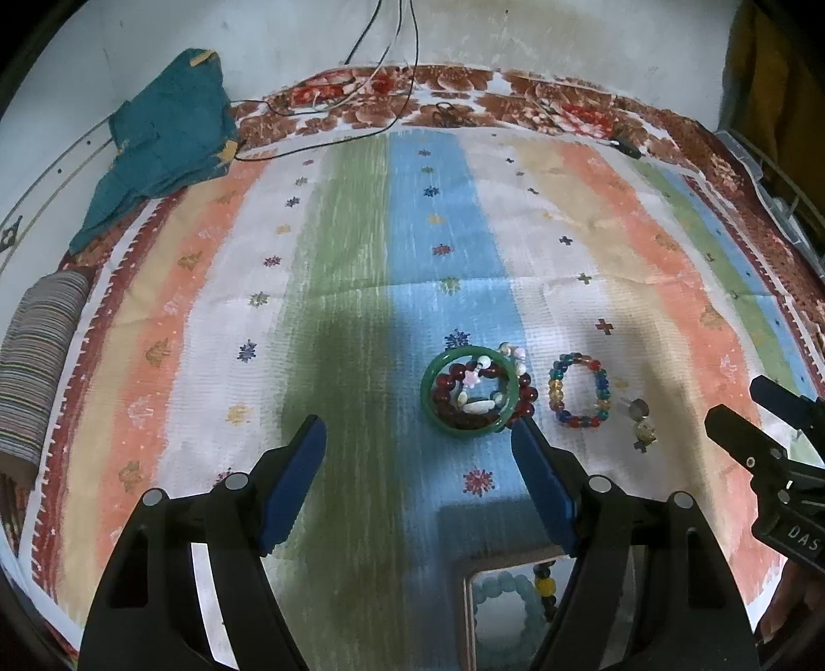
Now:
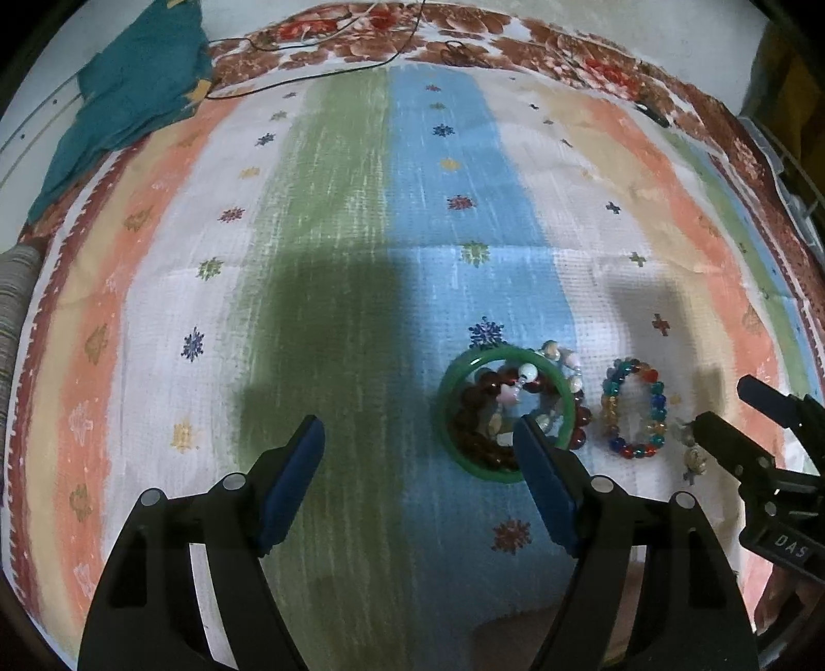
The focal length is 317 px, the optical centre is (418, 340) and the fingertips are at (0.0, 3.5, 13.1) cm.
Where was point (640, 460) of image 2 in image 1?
[586, 429]
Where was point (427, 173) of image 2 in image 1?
[418, 228]
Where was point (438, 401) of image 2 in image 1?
[422, 385]
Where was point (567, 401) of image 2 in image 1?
[513, 381]
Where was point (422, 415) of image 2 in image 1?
[410, 395]
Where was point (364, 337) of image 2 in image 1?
[372, 345]
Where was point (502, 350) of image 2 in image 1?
[467, 349]
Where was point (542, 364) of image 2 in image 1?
[497, 358]
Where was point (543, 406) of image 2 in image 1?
[500, 388]
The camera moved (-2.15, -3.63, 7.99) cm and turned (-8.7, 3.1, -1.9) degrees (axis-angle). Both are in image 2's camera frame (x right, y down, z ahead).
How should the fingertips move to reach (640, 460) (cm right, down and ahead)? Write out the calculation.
Same point in image 1: (586, 429)
Lens distortion: too large to triangulate
Depth by eye ≈ 15.7 cm
Right of the camera ≈ 14.3 cm
Down from the camera ≈ 7.7 cm
Offset = (right, down, depth) - fingertips = (14.3, 7.7, 15.7) - (0.0, 3.5, 13.1) = (14.3, 4.2, 2.6) cm
If I closed now, would that point be between the fingertips? no
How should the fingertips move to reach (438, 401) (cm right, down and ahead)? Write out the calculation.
Same point in image 1: (422, 385)
Lens distortion: small
With the camera's turn undone = (422, 385) rotated by (8.7, -3.1, 1.9) degrees = (404, 336)
Parallax in y = 336 - 401 = -65 px
Pixels from centre = 336 - 340 = -4 px
Depth = (focal length * move down - pixels from centre * move ahead) / parallax = (317 * (-3.63) - (-4) * 7.99) / (-65) = (-1150.71 - (-31.96)) / (-65) = -1118.75 / (-65) = 17.2 cm
Right of the camera = (x - centre x) * depth / focal length = (438 - 418) * 17.2 / 317 = 1.1 cm
Down from the camera = (y - centre y) * depth / focal length = (401 - 340) * 17.2 / 317 = 3.3 cm
Offset = (right, down, depth) - fingertips = (1.1, 3.3, 17.2) - (0.0, 3.5, 13.1) = (1.1, -0.2, 4.1) cm
If I closed now, would that point be between the fingertips? no
